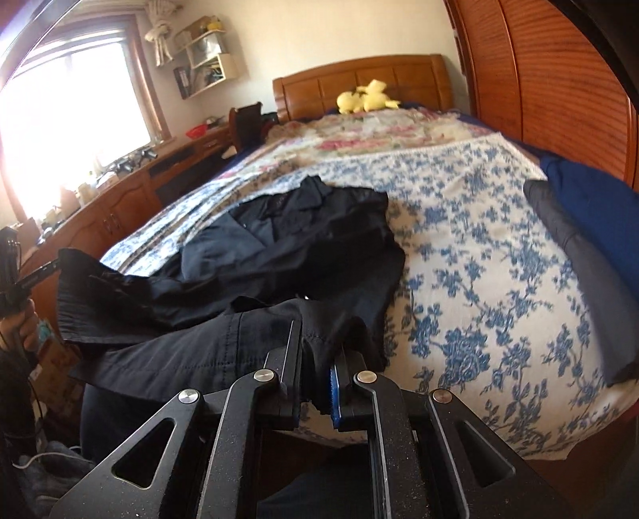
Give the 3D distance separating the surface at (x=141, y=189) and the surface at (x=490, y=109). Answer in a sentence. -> A straight line from the surface at (x=141, y=189) to the surface at (x=490, y=109) would be 2.139 m long.
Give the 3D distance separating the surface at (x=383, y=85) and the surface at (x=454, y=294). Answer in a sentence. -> A straight line from the surface at (x=383, y=85) to the surface at (x=454, y=294) would be 1.800 m long.
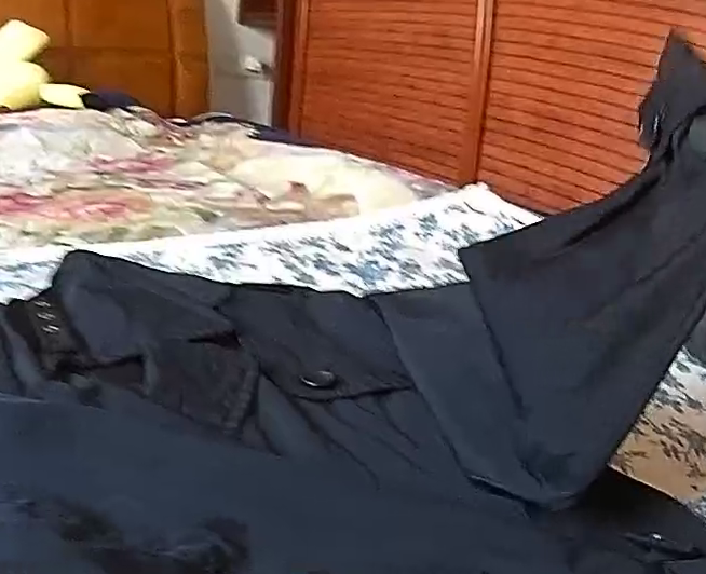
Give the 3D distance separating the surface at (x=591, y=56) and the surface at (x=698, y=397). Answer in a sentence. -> A straight line from the surface at (x=591, y=56) to the surface at (x=698, y=397) would be 0.680 m long.
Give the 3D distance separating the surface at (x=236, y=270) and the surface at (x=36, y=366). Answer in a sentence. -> A straight line from the surface at (x=236, y=270) to the surface at (x=36, y=366) would be 0.301 m long.
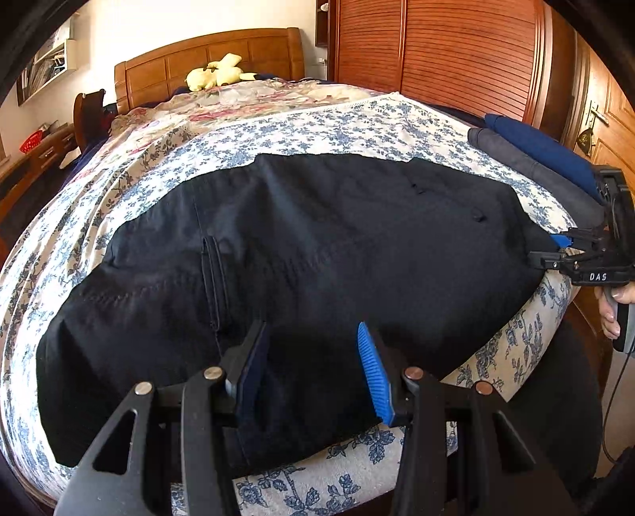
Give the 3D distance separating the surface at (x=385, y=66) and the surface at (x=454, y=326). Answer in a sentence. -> A straight line from the surface at (x=385, y=66) to the surface at (x=454, y=326) would be 1.379 m long.
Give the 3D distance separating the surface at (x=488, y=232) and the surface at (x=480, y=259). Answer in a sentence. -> A straight line from the surface at (x=488, y=232) to the surface at (x=480, y=259) would be 0.035 m long.
